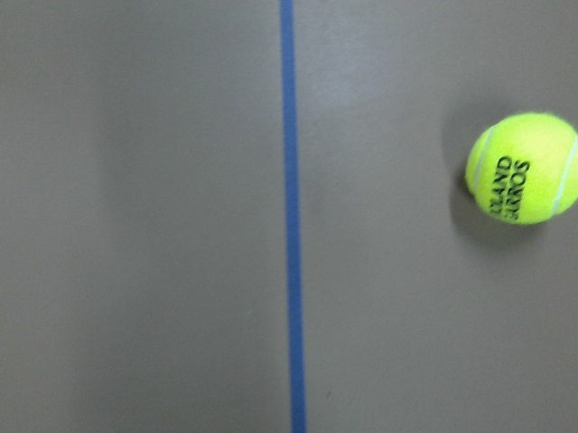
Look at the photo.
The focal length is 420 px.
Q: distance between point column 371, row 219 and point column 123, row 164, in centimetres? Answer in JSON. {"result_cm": 18.5}
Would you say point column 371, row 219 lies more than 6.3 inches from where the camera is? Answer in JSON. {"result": true}
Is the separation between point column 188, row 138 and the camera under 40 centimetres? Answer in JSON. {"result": true}
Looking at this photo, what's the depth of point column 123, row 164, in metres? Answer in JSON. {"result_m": 0.304}
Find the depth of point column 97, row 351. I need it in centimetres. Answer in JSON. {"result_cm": 28.8}
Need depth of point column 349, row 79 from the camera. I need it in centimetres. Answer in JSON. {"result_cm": 31.4}
